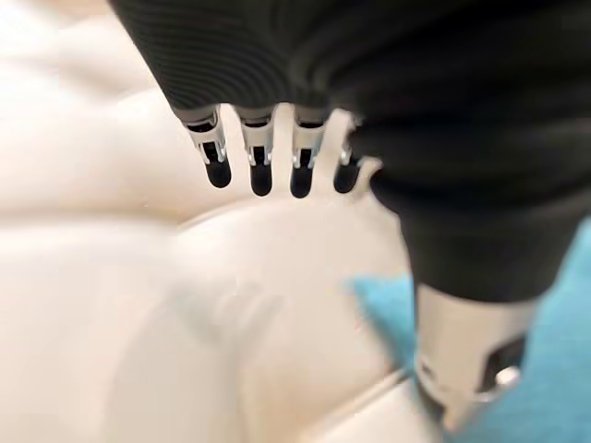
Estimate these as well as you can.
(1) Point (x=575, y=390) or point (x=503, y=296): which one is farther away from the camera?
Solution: point (x=575, y=390)
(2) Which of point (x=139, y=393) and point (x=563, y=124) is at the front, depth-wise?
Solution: point (x=563, y=124)
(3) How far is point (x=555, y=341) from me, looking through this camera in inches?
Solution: 6.5 inches
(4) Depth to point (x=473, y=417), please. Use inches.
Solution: 5.9 inches
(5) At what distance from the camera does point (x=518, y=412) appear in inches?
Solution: 5.8 inches
